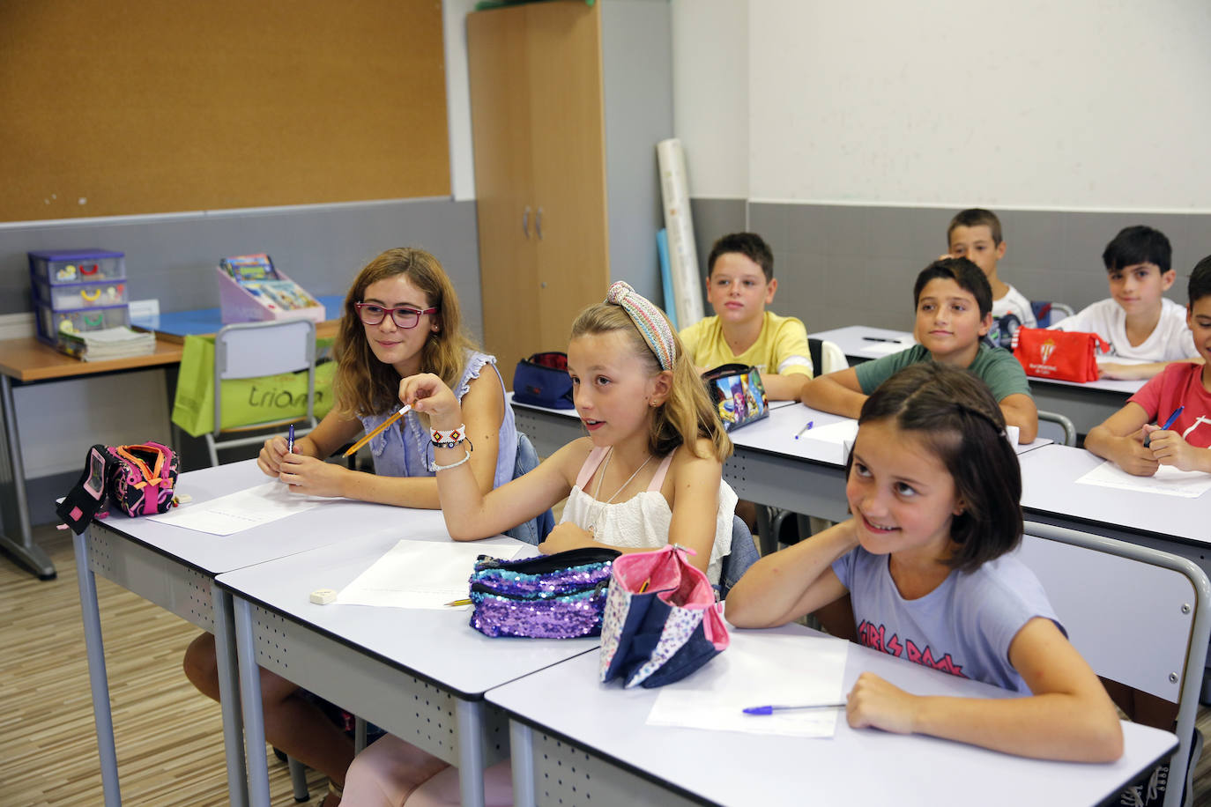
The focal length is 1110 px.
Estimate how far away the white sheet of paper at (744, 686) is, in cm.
144.8
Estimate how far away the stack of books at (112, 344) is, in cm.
417.2
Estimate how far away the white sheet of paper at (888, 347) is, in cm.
424.6
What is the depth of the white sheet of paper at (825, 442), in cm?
285.5
